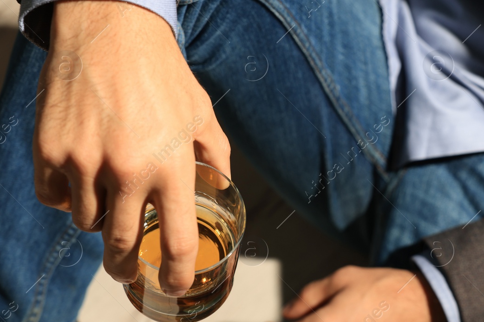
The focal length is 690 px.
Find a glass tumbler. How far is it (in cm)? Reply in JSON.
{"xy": [208, 258], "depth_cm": 42.5}
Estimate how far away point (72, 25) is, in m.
0.407
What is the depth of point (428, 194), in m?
0.590
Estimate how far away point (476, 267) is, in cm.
53.7
